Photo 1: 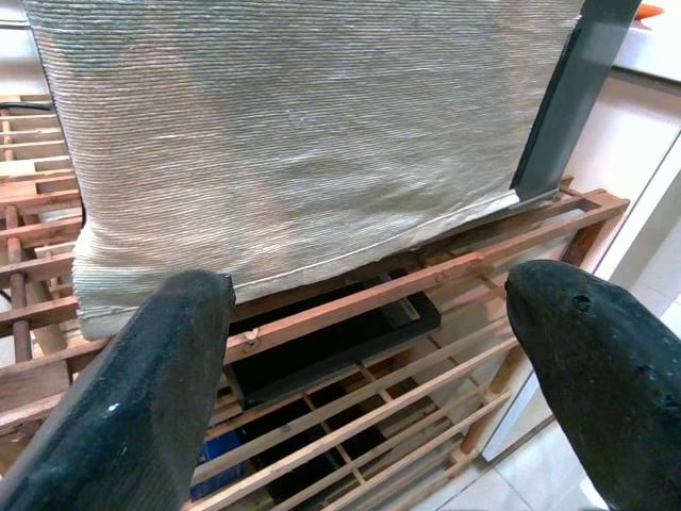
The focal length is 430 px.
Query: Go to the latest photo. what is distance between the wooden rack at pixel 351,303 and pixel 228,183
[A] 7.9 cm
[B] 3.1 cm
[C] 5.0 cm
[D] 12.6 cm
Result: D
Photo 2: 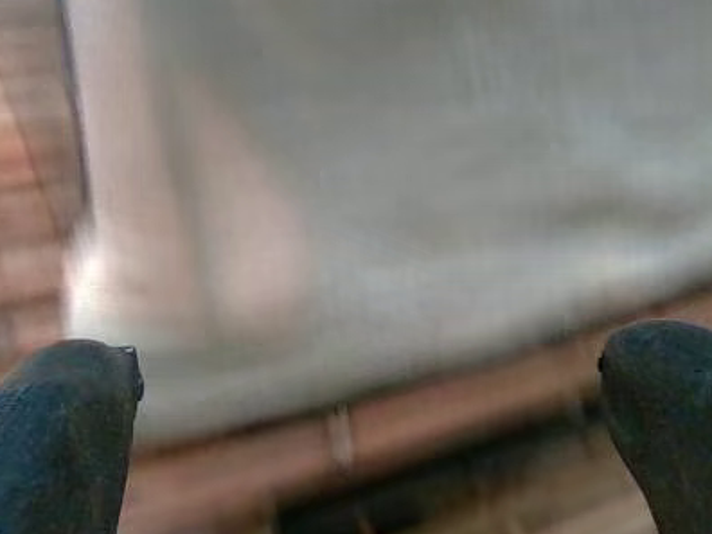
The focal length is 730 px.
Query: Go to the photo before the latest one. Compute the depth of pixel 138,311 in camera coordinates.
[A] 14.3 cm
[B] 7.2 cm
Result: B
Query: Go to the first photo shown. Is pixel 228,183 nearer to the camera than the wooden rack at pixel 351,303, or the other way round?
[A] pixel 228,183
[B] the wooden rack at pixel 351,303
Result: A
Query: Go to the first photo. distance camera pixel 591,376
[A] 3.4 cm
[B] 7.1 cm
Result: B
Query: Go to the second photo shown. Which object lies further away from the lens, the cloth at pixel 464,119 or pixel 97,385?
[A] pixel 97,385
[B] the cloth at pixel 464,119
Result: B
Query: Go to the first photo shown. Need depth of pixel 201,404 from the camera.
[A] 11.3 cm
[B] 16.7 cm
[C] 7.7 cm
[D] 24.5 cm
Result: C
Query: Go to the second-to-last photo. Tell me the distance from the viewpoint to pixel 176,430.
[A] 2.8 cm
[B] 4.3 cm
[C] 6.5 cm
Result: C
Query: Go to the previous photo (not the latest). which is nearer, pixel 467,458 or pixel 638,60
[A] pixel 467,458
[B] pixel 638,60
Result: B
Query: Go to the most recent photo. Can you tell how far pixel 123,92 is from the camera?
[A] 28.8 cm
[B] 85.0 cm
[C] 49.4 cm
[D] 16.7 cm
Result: D
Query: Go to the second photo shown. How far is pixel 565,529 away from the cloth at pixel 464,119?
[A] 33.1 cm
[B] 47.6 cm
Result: A
